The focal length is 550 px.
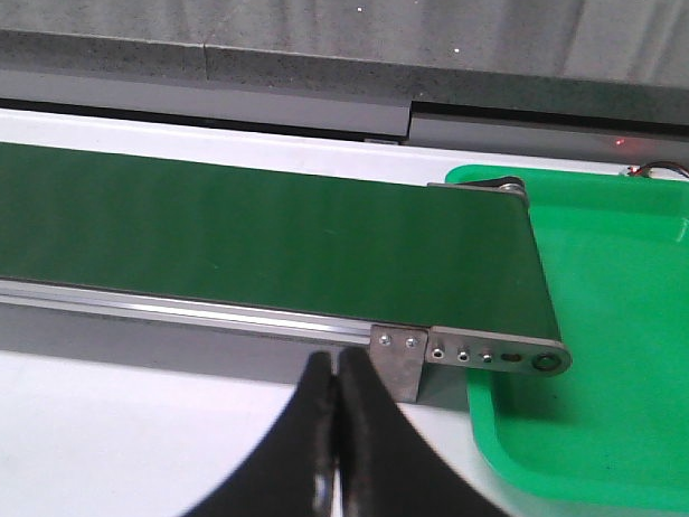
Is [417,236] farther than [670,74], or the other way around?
[670,74]

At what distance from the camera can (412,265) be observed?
1.204ft

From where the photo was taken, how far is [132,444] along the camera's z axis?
338 mm

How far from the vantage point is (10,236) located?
36.7 centimetres

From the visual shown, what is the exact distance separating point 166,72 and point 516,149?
396mm

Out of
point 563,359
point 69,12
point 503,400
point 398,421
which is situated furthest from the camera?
point 69,12

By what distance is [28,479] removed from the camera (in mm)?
319

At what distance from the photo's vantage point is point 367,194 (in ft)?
1.403

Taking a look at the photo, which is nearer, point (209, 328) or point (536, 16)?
point (209, 328)

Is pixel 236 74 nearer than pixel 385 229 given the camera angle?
No

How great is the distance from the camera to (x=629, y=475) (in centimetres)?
33.6

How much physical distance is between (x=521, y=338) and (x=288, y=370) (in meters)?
0.156

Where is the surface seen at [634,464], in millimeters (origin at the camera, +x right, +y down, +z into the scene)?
(175, 124, 341)

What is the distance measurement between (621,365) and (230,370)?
0.903ft

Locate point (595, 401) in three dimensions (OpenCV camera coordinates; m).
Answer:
(0.167, 0.094, 0.374)

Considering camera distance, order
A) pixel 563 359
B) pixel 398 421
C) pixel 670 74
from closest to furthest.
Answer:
1. pixel 398 421
2. pixel 563 359
3. pixel 670 74

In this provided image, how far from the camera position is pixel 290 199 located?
1.368 ft

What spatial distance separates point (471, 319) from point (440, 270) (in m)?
0.046

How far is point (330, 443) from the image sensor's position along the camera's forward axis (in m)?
0.081

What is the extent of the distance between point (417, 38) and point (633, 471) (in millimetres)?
475

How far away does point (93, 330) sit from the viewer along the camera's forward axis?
1.304ft

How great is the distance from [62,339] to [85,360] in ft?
0.090

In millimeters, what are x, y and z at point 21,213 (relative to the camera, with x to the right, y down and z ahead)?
(-226, -32, 386)
